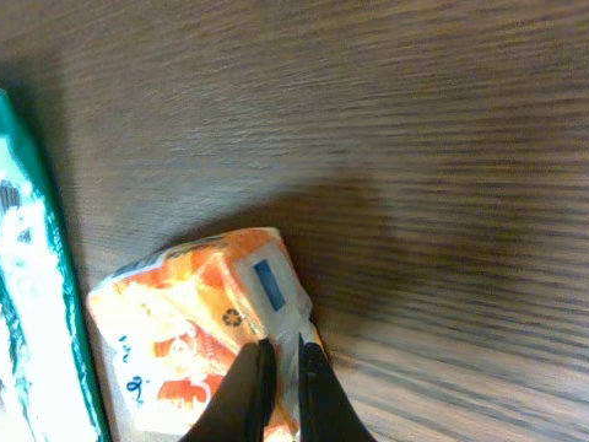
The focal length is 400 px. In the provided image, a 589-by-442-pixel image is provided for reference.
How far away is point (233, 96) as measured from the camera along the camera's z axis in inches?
4.05

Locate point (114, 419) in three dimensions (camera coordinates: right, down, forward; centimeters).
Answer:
(-9.9, 10.9, 21.3)

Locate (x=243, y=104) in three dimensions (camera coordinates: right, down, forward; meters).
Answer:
(-0.013, -0.030, 0.102)

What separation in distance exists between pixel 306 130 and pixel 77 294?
148 mm

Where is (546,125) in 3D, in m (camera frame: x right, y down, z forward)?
(0.043, -0.016, 0.070)

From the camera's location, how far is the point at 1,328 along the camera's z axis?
22.0 cm

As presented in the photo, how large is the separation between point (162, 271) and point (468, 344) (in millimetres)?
76

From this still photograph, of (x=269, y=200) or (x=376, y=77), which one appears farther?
(x=269, y=200)

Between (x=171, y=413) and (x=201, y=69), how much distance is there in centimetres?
10.1

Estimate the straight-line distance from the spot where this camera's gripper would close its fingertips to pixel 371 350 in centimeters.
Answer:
2.6

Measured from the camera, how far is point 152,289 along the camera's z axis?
10.7cm

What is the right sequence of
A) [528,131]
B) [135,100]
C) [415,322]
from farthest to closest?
[135,100] > [415,322] > [528,131]

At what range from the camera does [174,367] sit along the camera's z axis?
0.371 feet

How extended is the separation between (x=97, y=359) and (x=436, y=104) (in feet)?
0.660

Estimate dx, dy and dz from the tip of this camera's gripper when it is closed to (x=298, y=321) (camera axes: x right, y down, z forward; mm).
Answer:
(6, -9, 7)

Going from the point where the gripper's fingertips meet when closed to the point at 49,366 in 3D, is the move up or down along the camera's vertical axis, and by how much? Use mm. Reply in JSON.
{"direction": "down", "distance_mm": 44}

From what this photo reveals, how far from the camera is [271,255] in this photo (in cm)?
10.2

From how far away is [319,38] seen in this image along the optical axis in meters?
0.086

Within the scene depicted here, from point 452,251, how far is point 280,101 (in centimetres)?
5.2

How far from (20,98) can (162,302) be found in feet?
0.407

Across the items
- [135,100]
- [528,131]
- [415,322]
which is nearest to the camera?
[528,131]

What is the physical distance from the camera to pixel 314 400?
0.067 m

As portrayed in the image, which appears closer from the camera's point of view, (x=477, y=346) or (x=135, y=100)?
(x=477, y=346)

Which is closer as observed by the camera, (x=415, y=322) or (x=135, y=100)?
(x=415, y=322)

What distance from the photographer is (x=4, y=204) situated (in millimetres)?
168

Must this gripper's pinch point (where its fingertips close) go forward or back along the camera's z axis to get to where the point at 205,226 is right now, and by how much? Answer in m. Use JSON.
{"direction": "forward", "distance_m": 0.029}

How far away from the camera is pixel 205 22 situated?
0.101 metres
